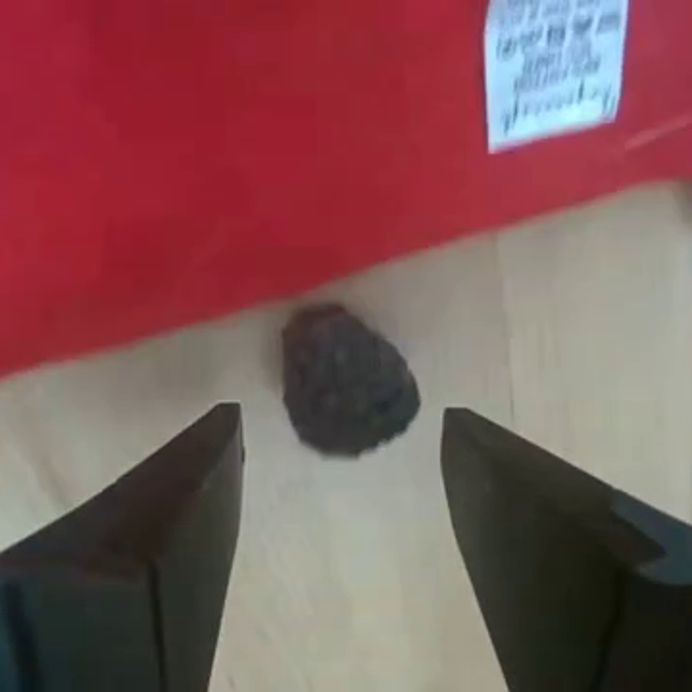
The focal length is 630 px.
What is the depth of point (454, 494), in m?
0.098
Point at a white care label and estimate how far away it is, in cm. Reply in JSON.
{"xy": [552, 39], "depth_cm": 10.4}
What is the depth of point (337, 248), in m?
0.112
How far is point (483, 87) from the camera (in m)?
0.107
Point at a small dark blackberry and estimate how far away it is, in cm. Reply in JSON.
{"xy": [352, 391], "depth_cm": 11.1}
